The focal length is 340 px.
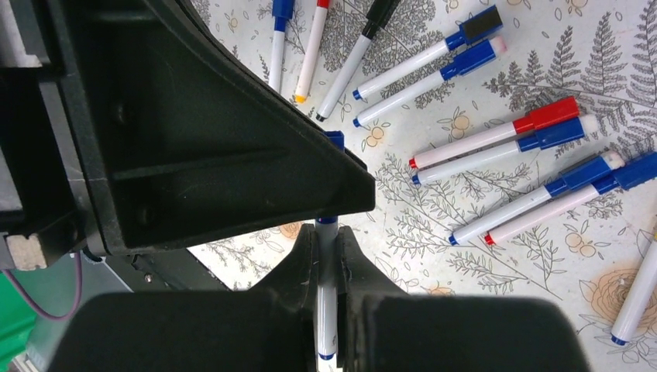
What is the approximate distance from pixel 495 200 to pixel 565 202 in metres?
0.041

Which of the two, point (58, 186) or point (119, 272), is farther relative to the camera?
point (119, 272)

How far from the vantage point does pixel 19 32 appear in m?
0.069

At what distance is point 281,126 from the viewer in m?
0.105

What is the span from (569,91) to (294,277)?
20.9cm

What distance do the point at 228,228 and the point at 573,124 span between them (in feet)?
0.664

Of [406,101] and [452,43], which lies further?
[406,101]

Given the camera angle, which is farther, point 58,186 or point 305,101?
point 305,101

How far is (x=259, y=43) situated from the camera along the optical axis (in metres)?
0.286

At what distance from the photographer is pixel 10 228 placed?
75 mm

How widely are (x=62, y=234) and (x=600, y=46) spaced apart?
0.869 ft

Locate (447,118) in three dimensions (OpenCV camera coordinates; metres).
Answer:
(0.081, -0.050, 0.235)

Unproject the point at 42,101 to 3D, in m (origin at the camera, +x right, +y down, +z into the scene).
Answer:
(-0.070, -0.021, 0.080)

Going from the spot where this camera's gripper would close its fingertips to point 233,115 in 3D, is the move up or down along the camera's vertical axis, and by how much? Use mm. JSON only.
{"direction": "up", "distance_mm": 41}

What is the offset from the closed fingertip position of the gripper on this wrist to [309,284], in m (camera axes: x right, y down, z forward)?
(-0.005, 0.005, -0.067)

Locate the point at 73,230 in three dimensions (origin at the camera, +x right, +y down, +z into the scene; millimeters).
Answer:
(-67, 11, 86)

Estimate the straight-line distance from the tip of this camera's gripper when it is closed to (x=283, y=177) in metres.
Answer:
0.048

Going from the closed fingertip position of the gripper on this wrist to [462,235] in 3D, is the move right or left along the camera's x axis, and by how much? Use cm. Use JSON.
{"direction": "right", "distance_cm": 9.5}

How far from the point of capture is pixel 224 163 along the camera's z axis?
102 millimetres

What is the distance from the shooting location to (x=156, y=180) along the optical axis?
10.3 centimetres

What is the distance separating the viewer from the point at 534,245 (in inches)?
8.97

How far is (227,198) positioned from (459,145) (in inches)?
6.81

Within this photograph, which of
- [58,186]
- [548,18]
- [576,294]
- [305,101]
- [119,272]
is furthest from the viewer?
[119,272]

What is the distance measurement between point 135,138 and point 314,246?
64 mm

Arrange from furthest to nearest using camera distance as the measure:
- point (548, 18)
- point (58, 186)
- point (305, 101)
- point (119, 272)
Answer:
1. point (119, 272)
2. point (305, 101)
3. point (548, 18)
4. point (58, 186)

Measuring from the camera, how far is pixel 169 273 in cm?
40.1

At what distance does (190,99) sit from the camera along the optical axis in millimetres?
97
